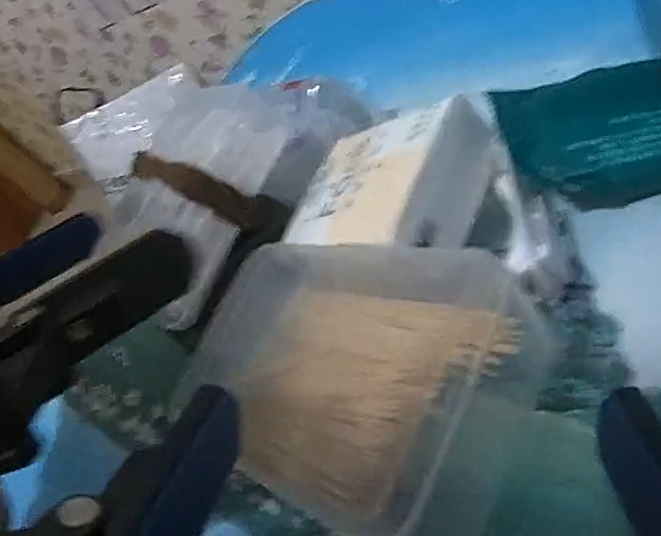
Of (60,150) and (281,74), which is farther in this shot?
(60,150)

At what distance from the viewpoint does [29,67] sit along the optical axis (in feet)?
4.434

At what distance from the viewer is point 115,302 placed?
135 millimetres

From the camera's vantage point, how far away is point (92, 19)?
107.3cm

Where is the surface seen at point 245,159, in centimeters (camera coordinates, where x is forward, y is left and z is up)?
(18.2, 2.7, 3.4)

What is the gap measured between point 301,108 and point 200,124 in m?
0.035

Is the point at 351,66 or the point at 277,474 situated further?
the point at 351,66

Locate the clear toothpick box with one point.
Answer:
(379, 385)

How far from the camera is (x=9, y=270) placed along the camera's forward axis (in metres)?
0.207

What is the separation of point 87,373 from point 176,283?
13.6cm

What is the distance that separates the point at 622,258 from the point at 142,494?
12.3cm

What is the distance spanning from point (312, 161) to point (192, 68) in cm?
101.9

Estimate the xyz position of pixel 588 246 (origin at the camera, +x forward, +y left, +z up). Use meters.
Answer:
(0.144, -0.068, 0.005)

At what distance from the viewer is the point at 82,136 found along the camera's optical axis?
3.793 feet

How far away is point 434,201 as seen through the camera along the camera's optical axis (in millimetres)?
139

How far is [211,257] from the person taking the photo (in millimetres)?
173

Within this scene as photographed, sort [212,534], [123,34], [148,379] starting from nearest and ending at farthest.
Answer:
[212,534] → [148,379] → [123,34]

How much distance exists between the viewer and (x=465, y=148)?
0.144 m
